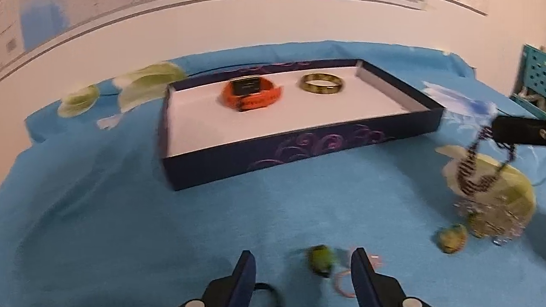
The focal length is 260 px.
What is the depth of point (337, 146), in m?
0.232
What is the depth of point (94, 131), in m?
0.266
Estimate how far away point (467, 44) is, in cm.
52.9
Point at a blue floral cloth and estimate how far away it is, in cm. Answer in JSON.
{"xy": [85, 236], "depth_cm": 14.8}
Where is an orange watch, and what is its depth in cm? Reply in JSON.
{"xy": [248, 99], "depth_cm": 28.0}
